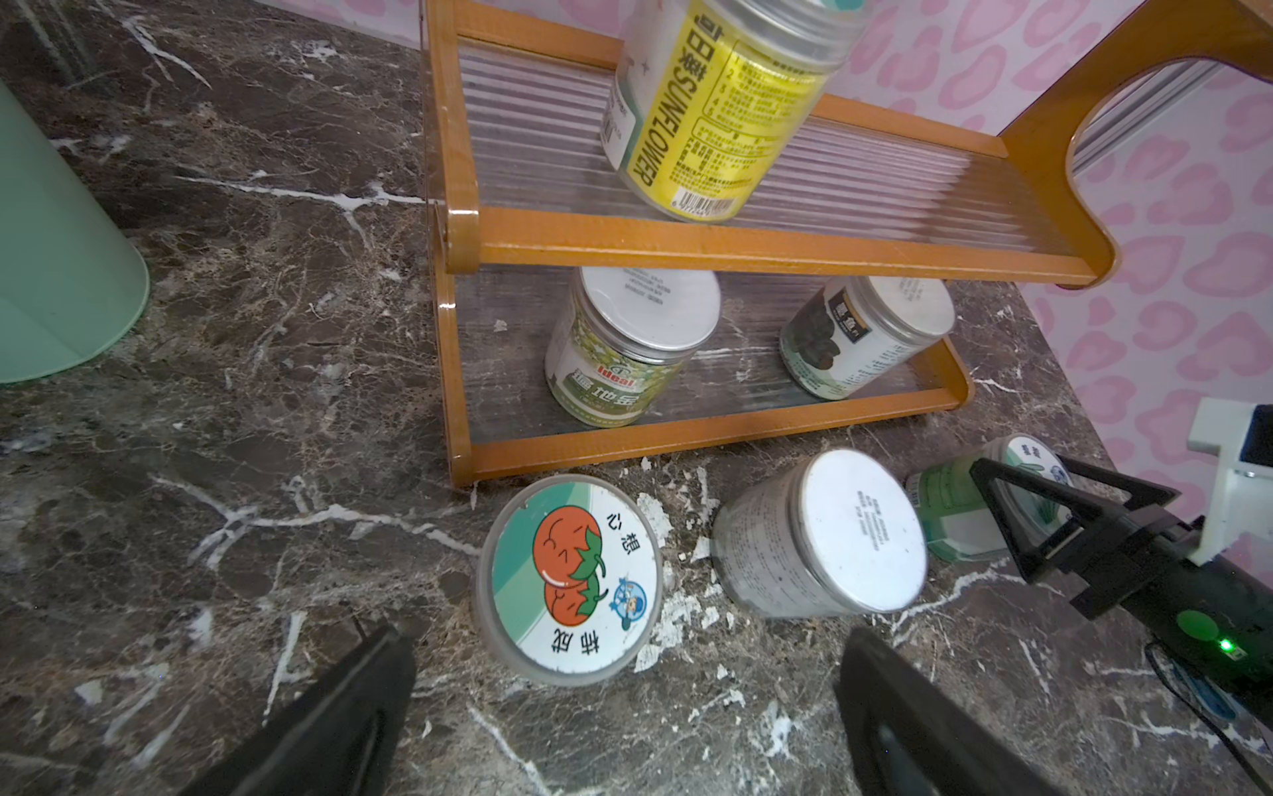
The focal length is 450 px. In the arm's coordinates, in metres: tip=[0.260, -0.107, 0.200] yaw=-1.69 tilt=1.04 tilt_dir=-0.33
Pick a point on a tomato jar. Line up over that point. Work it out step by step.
Tomato jar: pixel (567, 584)
Going straight down, the gripper lands at: (538, 662)
Error right in the image ≈ 0.010 m
Error up in the image ≈ 0.027 m
Image right, in the arm's axes = (cos(yaw), sin(yaw)) = (cos(-1.69), sin(-1.69)) = (-0.119, -0.993)
Image up, in the arm's axes = (-sin(yaw), cos(yaw)) = (0.993, -0.119)
Move = error right × image right + error up × image up = 0.010 × (-0.119, -0.993) + 0.027 × (0.993, -0.119) = (0.026, -0.013) m
New position = tip + move = (0.260, -0.107) + (0.026, -0.013) = (0.286, -0.120) m
Length of the move = √(0.026² + (-0.013)²) = 0.029 m
Already lined up (within 0.02 m)? 0.029 ≥ 0.02, so no
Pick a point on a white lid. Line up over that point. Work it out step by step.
White lid: pixel (660, 308)
Going straight down, the gripper lands at: (538, 662)
Error right in the image ≈ 0.044 m
Error up in the image ≈ 0.152 m
Image right, in the arm's axes = (cos(yaw), sin(yaw)) = (cos(-1.69), sin(-1.69)) = (-0.119, -0.993)
Image up, in the arm's axes = (-sin(yaw), cos(yaw)) = (0.993, -0.119)
Move = error right × image right + error up × image up = 0.044 × (-0.119, -0.993) + 0.152 × (0.993, -0.119) = (0.146, -0.062) m
New position = tip + move = (0.260, -0.107) + (0.146, -0.062) = (0.406, -0.169) m
Length of the move = √(0.146² + (-0.062)²) = 0.159 m
Already lined up (within 0.02 m)? 0.159 ≥ 0.02, so no
